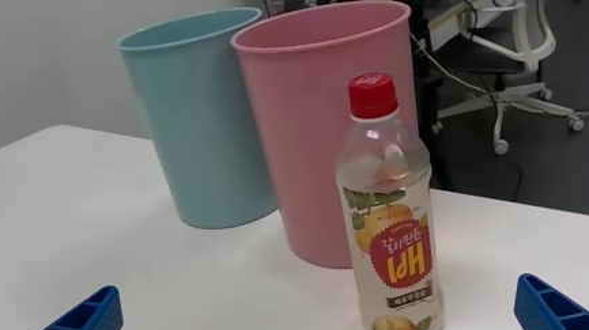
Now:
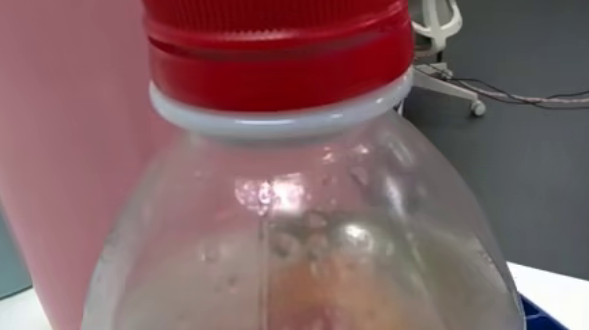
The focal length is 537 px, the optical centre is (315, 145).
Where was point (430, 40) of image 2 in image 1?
[523, 63]
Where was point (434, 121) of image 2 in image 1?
[532, 138]
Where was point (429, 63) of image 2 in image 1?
[526, 83]
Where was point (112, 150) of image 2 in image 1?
[321, 134]
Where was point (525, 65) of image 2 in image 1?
out of view
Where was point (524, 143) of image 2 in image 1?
out of view
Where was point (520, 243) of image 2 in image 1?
out of view
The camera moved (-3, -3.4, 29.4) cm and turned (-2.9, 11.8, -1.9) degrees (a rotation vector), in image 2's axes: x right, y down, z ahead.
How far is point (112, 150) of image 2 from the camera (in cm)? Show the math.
In image 1: (321, 134)
Lens distortion: small
Without the rotation = (321, 134) rotated by (2.9, -11.8, 1.9) degrees = (210, 105)
Shift in x = 210 - 112 = 98 px
Pixels from centre = 210 - 315 = -105 px
Depth = (focal length * move right - pixels from centre * move ahead) / shift = (537 * (-3) - (-105) * 29.4) / 98 = (-1611 - (-3087)) / 98 = 1476 / 98 = 15.1 cm
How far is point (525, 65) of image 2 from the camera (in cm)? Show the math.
In image 1: out of view, so can't triangulate
Depth by eye ≈ 281.2 cm
